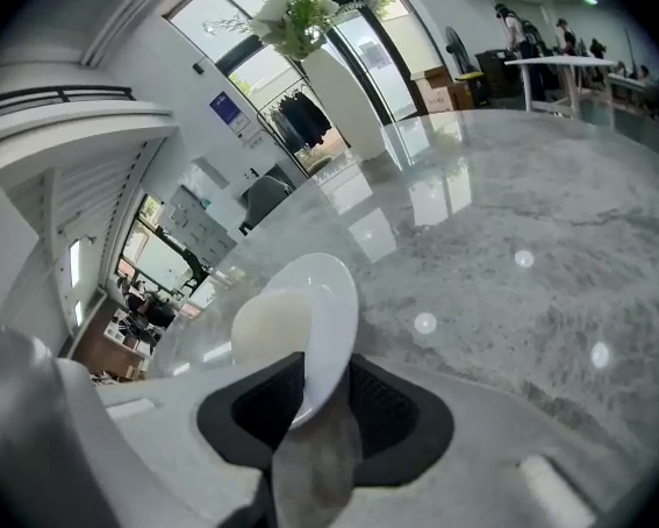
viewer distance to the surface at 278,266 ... 246 mm
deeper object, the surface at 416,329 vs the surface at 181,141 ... The surface at 181,141
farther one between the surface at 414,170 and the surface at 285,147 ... The surface at 285,147
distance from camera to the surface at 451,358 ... 75 mm
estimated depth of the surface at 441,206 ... 144 mm
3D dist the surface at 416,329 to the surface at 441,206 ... 116 mm
